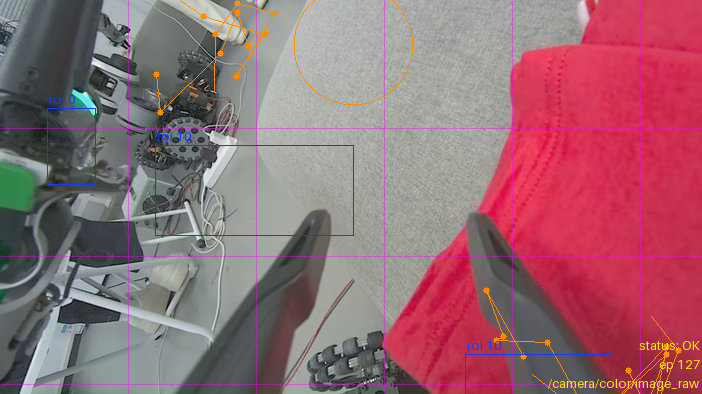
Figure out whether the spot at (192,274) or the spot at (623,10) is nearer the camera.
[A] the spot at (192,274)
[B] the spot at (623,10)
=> [B] the spot at (623,10)
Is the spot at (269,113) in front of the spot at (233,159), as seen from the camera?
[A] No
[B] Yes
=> [B] Yes
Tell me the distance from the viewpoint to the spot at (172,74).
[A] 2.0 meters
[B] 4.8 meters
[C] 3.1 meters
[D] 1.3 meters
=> [A] 2.0 meters
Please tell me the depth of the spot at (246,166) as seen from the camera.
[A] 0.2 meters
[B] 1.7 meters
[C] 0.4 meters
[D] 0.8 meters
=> [B] 1.7 meters
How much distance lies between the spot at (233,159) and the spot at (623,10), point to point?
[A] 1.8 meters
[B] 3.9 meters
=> [A] 1.8 meters
